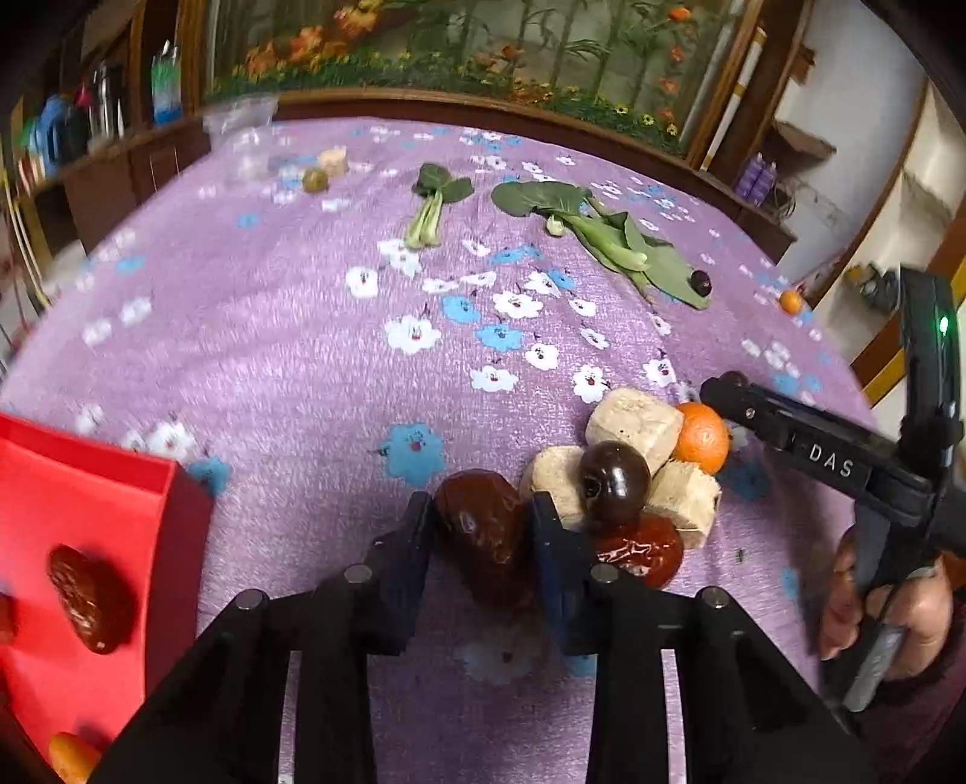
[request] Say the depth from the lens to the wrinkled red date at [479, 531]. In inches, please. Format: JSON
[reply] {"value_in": 4.1}
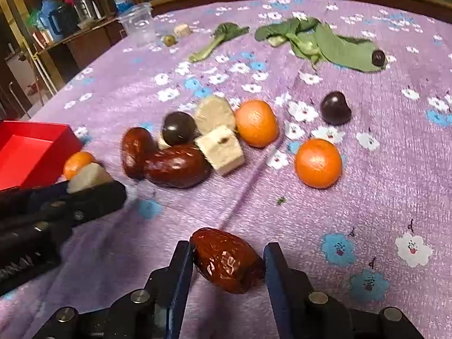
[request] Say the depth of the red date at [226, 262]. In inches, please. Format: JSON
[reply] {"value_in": 4.4}
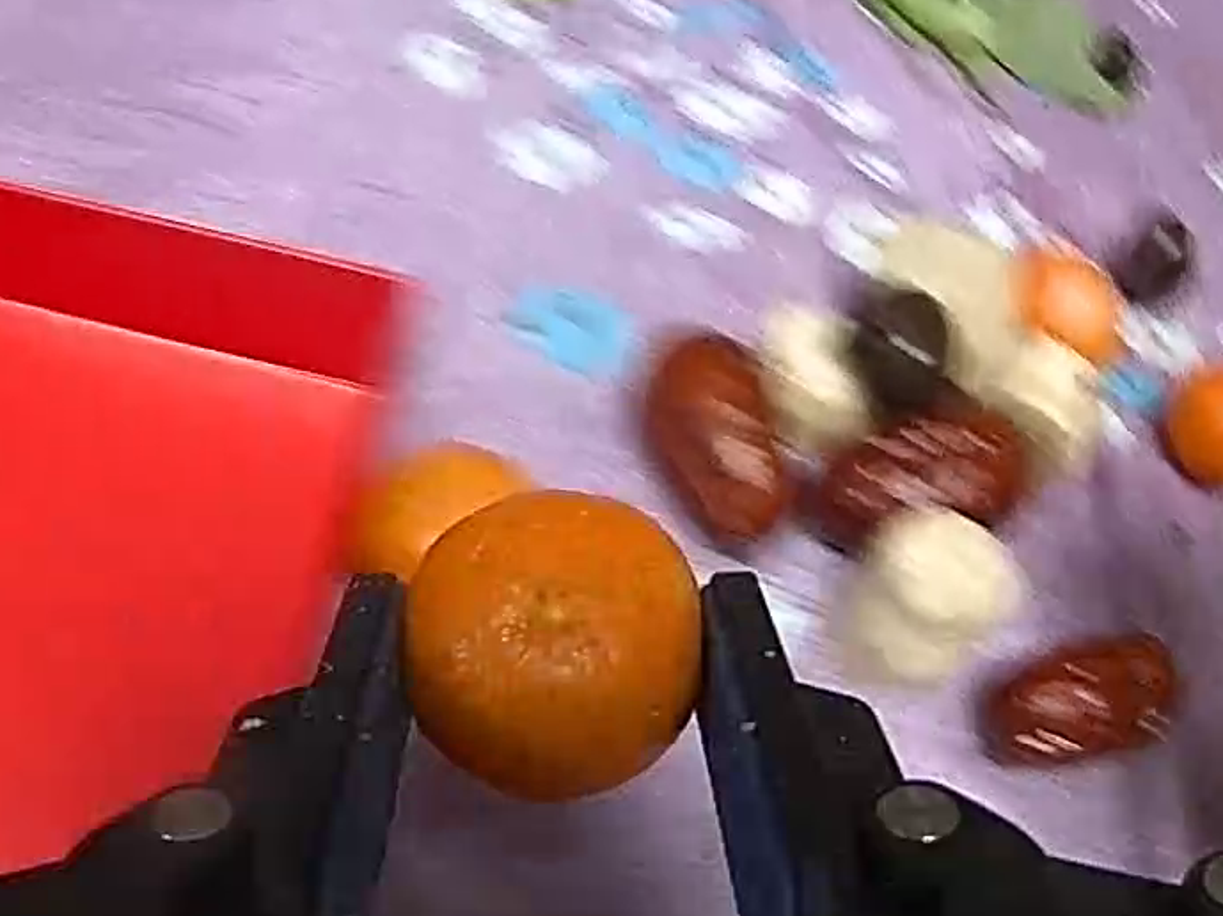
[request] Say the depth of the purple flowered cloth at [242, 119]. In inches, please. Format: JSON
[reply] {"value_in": 11.5}
